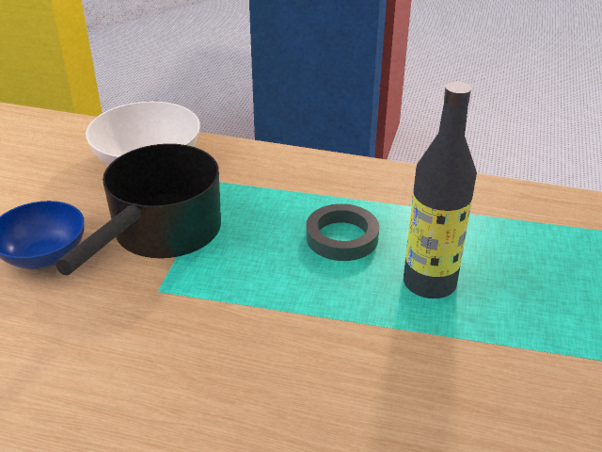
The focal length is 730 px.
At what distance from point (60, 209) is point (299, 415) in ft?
1.67

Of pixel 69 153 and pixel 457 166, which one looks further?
pixel 69 153

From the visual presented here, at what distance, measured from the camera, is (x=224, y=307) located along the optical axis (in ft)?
3.26

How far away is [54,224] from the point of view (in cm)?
111.4

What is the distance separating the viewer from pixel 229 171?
4.137 feet

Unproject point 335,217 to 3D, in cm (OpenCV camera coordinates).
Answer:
(5.3, -1.4, 113.8)

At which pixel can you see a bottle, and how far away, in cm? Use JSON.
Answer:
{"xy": [441, 202], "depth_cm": 91.2}

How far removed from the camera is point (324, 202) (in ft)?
3.90

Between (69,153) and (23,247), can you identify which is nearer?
(23,247)

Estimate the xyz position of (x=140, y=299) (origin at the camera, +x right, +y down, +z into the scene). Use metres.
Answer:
(-0.220, 0.101, 1.006)

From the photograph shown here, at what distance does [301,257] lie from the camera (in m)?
1.08

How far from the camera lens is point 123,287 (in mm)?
1026

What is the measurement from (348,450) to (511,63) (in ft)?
10.76

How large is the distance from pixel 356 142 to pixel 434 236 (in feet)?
5.30

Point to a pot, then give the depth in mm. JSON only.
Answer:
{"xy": [156, 185], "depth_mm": 1188}

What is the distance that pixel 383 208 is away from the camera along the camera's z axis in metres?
1.18

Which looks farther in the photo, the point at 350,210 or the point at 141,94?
the point at 141,94

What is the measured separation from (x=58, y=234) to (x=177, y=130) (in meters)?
0.32

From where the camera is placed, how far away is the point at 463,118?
0.87 metres
